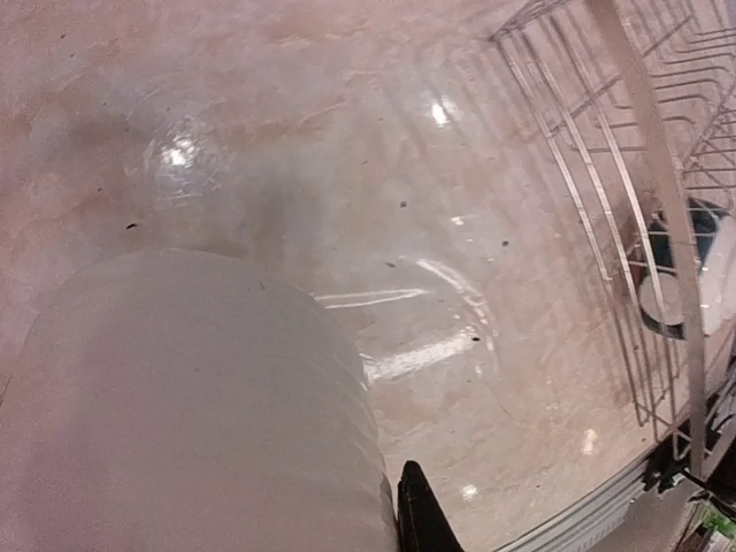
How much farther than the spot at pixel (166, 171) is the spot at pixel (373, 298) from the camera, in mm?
It's 48 mm farther away.

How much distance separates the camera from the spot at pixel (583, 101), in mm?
Roughly 240 mm from the viewpoint.

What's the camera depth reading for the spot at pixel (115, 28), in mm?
Its depth is about 142 mm.

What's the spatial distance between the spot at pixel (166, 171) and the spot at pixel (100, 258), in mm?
Looks like 52 mm.

